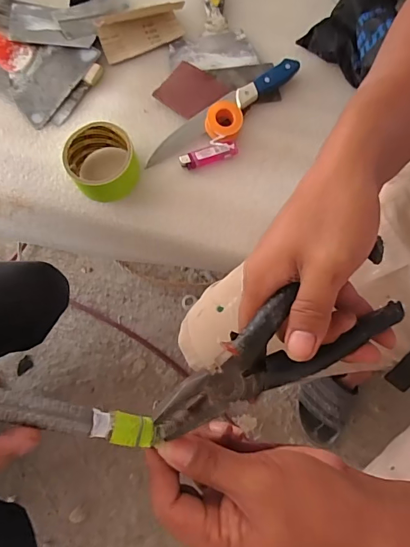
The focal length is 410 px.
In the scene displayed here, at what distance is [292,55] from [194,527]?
0.607 meters

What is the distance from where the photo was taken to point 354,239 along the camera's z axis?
22.3 cm

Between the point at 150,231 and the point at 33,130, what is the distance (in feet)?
0.724

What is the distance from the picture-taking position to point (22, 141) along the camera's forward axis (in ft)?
1.842

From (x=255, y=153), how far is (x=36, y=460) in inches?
32.09

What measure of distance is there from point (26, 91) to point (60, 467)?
766 millimetres

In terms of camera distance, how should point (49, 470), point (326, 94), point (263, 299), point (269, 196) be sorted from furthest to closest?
point (49, 470), point (326, 94), point (269, 196), point (263, 299)

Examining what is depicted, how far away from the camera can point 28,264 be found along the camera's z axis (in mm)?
757

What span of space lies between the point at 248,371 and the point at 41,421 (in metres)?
0.119

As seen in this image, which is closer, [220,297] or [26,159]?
[220,297]

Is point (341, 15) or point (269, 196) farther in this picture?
point (341, 15)

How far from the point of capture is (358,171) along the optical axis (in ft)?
0.777

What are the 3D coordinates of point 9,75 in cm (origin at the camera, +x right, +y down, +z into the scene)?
(-27.8, -28.2, 58.3)

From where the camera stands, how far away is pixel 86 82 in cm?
58.8

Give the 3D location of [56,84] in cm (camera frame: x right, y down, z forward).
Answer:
(-21.0, -26.8, 58.4)

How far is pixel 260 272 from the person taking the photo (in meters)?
0.247

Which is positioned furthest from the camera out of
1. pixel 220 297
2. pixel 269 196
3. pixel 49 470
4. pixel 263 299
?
pixel 49 470

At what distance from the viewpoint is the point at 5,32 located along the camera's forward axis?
1.957ft

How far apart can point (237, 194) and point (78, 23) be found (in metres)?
0.362

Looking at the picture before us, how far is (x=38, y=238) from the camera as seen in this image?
2.024 feet

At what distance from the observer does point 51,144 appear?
56.0 cm

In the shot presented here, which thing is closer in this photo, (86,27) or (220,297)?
(220,297)

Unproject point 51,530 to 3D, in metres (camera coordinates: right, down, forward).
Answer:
(-0.320, 0.536, 0.857)
